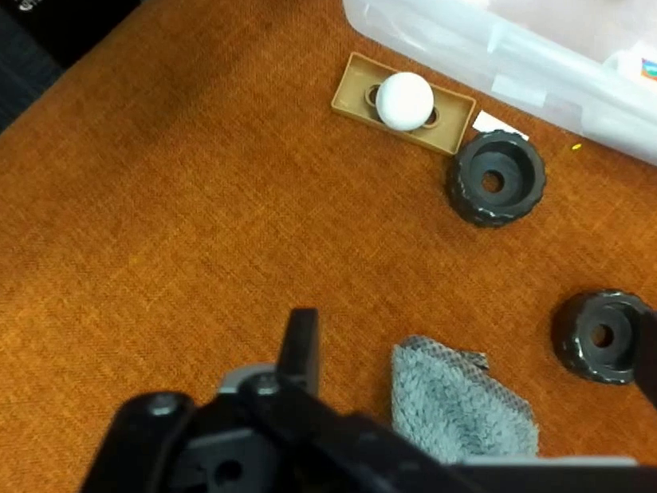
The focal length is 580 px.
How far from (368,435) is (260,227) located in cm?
29.0

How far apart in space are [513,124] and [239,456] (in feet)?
1.074

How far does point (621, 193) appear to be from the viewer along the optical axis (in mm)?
375

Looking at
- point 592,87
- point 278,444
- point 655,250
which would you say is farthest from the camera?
point 655,250

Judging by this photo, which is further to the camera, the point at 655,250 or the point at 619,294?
the point at 655,250

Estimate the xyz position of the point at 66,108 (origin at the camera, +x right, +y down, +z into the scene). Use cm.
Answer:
(-16.7, -8.8, 39.2)

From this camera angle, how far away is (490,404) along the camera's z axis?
0.316 m

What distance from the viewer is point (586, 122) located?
1.070 feet

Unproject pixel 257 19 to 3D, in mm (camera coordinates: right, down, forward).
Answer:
(-47, -151, 398)

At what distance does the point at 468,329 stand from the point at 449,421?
0.219 feet

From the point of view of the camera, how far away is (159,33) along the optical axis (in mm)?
399

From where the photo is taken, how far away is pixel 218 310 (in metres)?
0.367

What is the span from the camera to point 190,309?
1.207 feet

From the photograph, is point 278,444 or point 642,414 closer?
point 278,444

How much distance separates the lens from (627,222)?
37.2 cm

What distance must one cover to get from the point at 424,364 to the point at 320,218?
4.62 inches

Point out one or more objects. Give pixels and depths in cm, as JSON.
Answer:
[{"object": "white ball", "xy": [404, 101], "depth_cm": 35.5}, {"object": "tan tray", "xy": [448, 117], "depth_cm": 38.2}]

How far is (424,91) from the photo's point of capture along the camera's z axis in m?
0.356
